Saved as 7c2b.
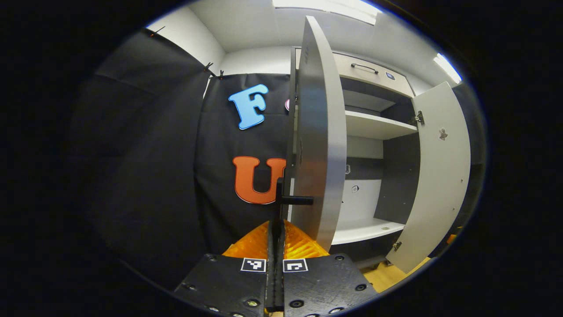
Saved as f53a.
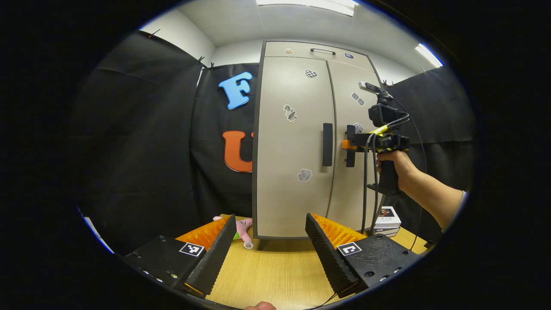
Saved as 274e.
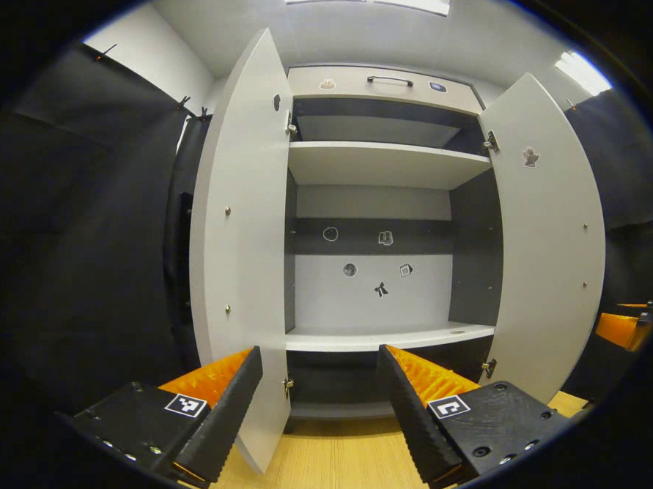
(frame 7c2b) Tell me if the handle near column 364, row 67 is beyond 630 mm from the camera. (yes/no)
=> No.
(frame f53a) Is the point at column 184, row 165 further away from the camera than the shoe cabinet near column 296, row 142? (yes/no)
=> Yes.
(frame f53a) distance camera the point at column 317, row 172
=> The image puts the point at column 317, row 172 at a depth of 419 mm.
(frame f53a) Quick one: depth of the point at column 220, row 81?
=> The point at column 220, row 81 is at a depth of 822 mm.
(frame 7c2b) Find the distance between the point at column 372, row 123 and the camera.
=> The z-distance from the camera to the point at column 372, row 123 is 331 mm.
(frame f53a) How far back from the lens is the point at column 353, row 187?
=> The depth at the point at column 353, row 187 is 403 mm.
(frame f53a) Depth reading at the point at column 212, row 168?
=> Along the camera's viewing axis, the point at column 212, row 168 is 837 mm out.
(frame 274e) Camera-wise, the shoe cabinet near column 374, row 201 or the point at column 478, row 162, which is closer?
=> In the depth comparison of the shoe cabinet near column 374, row 201 and the point at column 478, row 162, the closer one is the point at column 478, row 162.
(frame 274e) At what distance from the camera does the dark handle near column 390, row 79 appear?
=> The distance between the lens and the dark handle near column 390, row 79 is 398 mm.
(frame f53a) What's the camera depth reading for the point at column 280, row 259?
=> The depth of the point at column 280, row 259 is 435 mm.
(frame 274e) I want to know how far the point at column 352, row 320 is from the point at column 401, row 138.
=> Measured point to point, the point at column 352, row 320 and the point at column 401, row 138 are 598 mm apart.
